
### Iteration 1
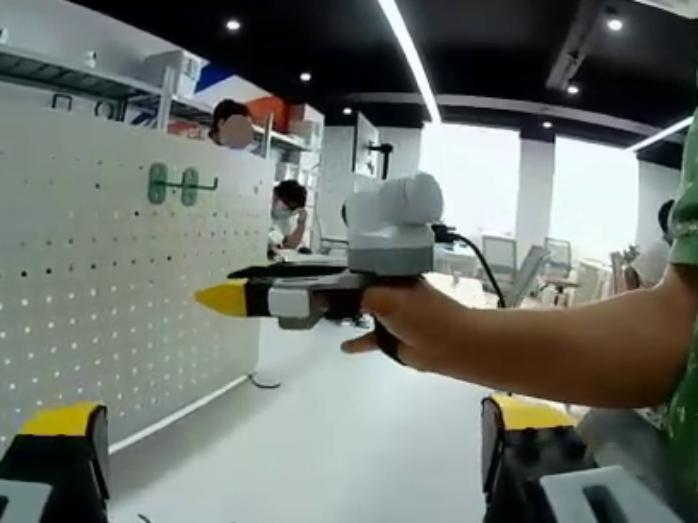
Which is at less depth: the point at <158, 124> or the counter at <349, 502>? the counter at <349, 502>
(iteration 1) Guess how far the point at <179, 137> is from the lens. ~0.4 m

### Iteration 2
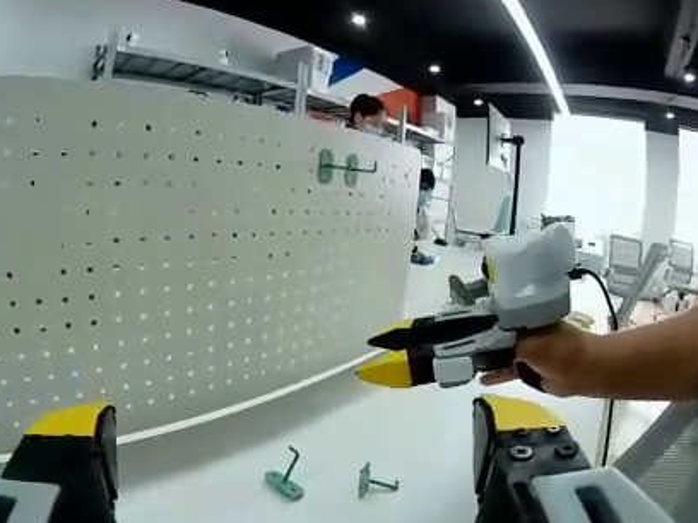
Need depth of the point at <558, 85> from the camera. ~3.5 m
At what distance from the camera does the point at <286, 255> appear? ~0.4 m
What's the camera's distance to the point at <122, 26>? ~1.9 m
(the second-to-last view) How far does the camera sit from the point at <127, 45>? ~2.3 m
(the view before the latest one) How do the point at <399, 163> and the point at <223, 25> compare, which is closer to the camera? the point at <223, 25>
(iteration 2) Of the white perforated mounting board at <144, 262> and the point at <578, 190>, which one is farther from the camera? the point at <578, 190>
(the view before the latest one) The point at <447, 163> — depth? ~5.5 m
